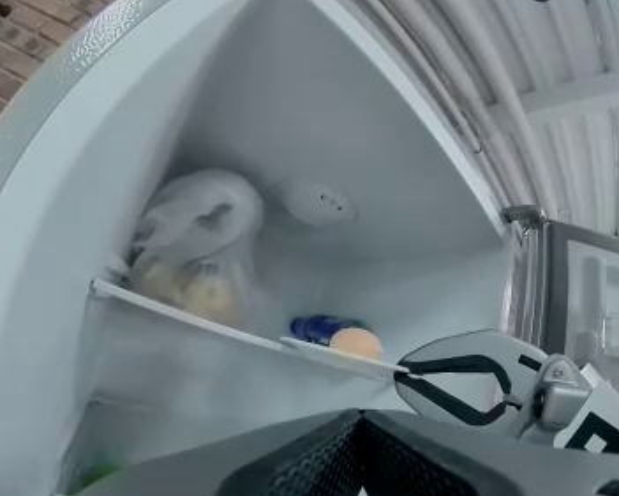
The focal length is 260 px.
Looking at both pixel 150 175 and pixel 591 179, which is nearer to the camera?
pixel 150 175

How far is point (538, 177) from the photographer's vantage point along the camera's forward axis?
54.82 inches

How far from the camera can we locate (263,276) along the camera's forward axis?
0.565 meters

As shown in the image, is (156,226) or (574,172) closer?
(156,226)

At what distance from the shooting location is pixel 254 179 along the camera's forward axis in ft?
1.271

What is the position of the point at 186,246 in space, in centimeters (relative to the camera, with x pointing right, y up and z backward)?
(-16.6, 0.4, -35.5)

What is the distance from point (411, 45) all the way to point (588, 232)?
46.46 inches

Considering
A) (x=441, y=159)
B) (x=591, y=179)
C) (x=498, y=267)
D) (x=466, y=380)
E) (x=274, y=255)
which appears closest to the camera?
(x=441, y=159)

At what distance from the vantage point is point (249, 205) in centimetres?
34.9

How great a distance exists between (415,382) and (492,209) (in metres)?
0.249

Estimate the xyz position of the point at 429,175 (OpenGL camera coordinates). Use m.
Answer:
(0.129, 0.083, -0.272)

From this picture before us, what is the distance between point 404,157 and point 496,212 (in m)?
0.160

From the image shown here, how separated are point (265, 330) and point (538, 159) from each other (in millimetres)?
1891

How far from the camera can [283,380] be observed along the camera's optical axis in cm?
56.3

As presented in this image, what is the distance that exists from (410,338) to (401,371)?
8.82 inches

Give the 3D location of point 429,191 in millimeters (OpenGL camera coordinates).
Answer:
(140, 70, -294)

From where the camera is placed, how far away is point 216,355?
1.642ft

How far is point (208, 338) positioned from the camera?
1.636 ft

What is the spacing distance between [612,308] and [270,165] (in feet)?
1.561

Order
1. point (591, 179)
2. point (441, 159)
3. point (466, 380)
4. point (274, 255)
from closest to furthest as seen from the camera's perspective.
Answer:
point (441, 159), point (466, 380), point (274, 255), point (591, 179)

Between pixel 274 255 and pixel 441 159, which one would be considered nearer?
pixel 441 159

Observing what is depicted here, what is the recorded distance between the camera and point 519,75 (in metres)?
1.186

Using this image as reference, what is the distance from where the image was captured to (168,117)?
0.211 meters
